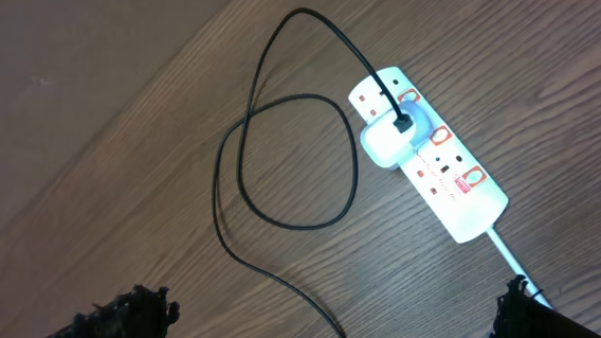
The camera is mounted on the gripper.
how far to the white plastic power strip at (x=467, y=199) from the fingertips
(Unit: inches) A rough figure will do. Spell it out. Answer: eleven inches
